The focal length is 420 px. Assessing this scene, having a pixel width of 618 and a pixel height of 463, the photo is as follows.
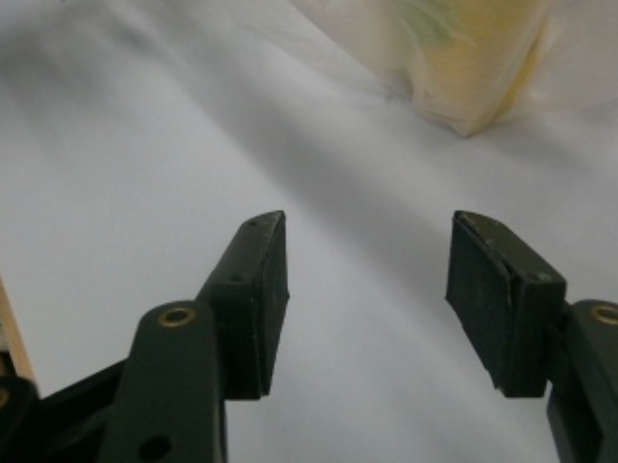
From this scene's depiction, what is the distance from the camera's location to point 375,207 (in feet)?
0.643

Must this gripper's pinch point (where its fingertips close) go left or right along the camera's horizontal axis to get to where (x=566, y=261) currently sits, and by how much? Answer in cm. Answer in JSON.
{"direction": "right", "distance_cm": 8.2}

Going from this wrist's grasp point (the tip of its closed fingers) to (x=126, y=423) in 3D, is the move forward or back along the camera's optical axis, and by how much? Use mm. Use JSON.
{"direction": "back", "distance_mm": 59}

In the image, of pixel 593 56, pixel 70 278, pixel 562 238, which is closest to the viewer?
pixel 562 238

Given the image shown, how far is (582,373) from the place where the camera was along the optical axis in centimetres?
6.0

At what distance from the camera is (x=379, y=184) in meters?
0.201

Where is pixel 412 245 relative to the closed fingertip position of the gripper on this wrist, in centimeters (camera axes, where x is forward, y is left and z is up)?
(6.9, -2.7, 0.0)

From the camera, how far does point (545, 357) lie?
71 mm

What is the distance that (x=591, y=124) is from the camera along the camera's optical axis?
7.11 inches

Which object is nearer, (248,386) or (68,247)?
(248,386)

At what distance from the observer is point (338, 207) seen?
0.663 ft

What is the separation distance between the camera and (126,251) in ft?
0.749

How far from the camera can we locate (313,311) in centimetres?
18.1

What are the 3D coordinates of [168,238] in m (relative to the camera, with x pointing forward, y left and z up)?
(0.224, 0.072, -0.004)

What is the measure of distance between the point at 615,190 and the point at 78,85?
345mm

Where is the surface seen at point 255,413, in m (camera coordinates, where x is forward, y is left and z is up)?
(0.167, 0.020, -0.072)

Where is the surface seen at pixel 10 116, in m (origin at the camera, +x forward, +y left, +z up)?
(0.325, 0.217, 0.084)

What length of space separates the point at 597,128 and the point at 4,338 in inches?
12.38

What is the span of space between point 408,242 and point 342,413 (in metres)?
0.075

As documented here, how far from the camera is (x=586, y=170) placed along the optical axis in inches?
6.74

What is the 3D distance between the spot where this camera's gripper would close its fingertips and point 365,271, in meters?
0.072

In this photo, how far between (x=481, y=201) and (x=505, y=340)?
11.8 centimetres

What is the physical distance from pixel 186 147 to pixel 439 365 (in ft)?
0.609

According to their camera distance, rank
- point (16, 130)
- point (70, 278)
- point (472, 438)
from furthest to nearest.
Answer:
point (16, 130) → point (70, 278) → point (472, 438)

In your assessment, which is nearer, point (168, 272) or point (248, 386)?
point (248, 386)

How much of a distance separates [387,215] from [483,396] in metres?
0.086

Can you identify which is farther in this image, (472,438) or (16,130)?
(16,130)
